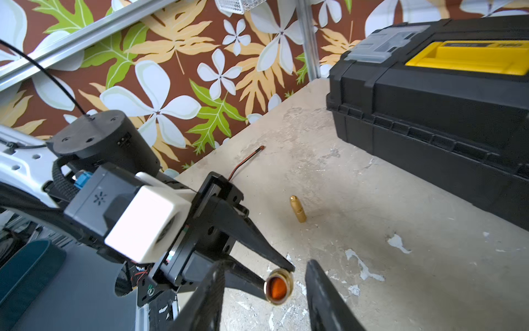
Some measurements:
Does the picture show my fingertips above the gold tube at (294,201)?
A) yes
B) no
B)
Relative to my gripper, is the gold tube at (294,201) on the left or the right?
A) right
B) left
A)
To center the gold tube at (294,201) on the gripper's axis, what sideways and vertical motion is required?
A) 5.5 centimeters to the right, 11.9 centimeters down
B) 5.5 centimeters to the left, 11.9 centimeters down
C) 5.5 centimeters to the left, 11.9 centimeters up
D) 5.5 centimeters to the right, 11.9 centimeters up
A)
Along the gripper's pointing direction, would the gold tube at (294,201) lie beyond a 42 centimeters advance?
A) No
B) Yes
A)
